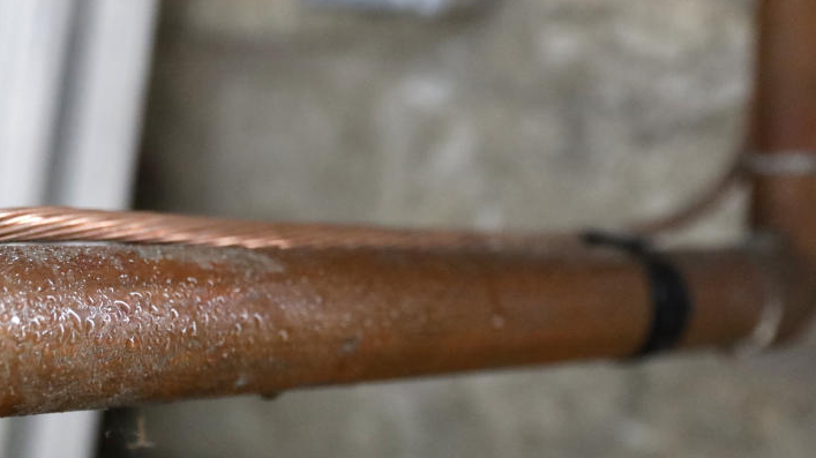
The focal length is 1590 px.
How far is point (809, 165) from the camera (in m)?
0.874
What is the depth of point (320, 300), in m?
0.583
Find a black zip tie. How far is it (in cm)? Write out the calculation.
Pixel: (658, 287)
Edge pixels: (618, 233), (680, 339)
Span in pixels = sqrt((680 - 618)^2 + (339 - 233)^2) = 123 px
Actual span: about 5.8 cm
Distance from the camera = focal length * actual span / span in pixels = 1590 * 5.8 / 123 = 75.0 cm
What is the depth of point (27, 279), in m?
0.517
